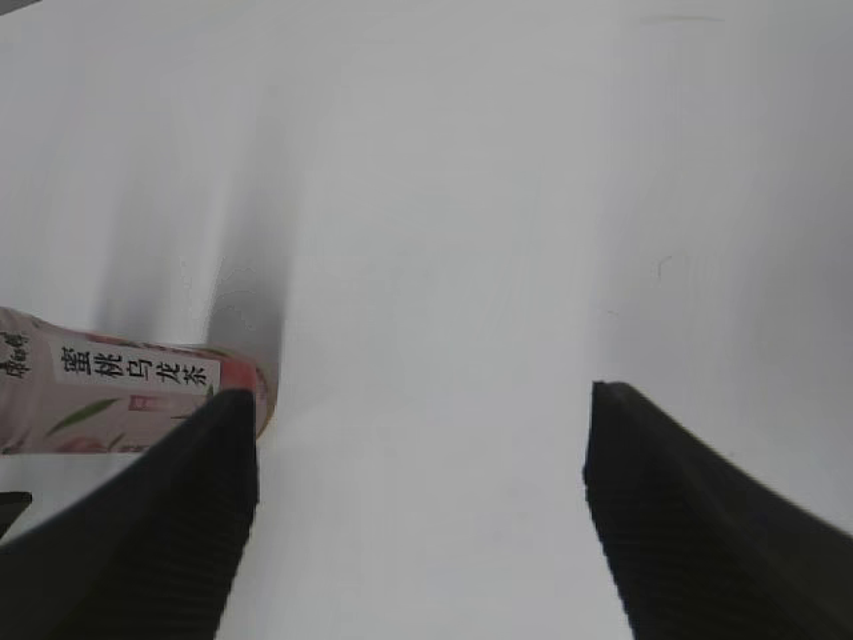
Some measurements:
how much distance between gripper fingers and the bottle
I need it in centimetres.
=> The distance from the fingertips to the bottle is 22.8 cm.
